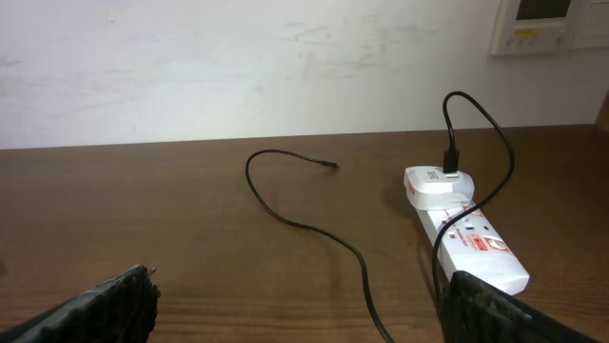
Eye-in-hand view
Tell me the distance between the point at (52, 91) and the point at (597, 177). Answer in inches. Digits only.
36.9
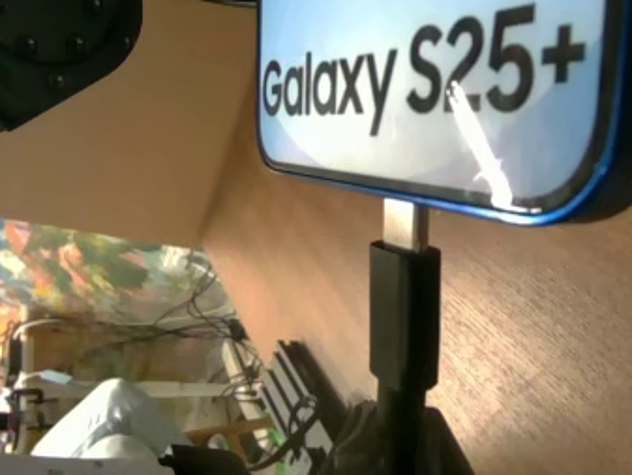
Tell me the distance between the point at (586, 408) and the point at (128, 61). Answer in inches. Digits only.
27.2
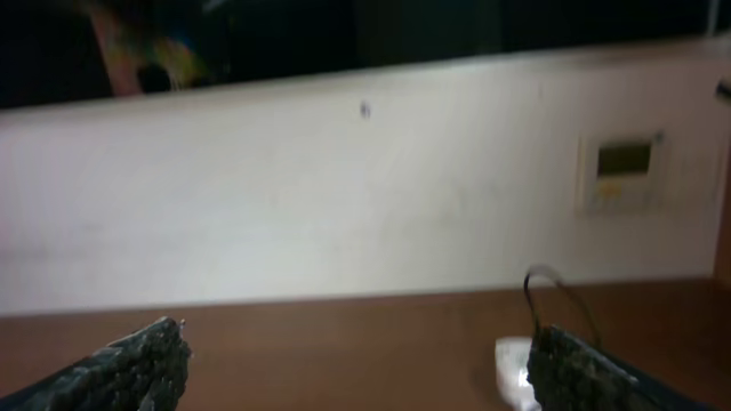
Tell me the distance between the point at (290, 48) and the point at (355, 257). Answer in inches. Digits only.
14.9
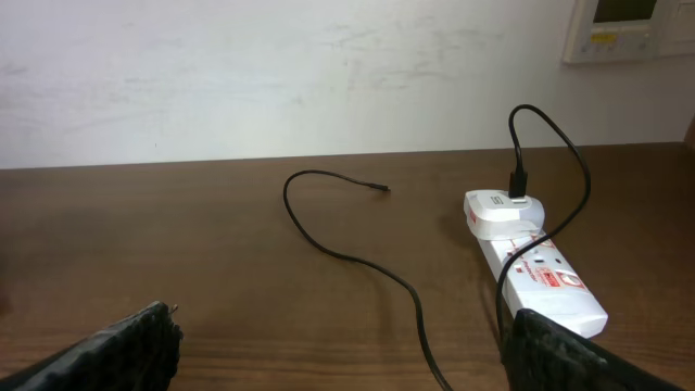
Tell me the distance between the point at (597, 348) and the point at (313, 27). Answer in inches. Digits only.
21.6
